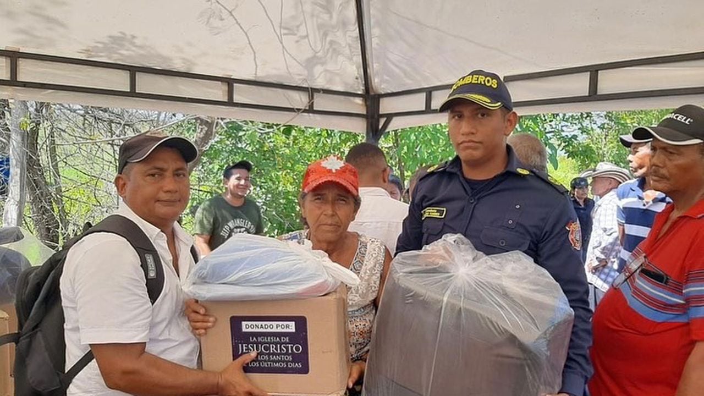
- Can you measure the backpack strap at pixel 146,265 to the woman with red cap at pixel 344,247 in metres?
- 0.61 m
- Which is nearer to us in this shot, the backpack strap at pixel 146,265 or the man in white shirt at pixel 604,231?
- The backpack strap
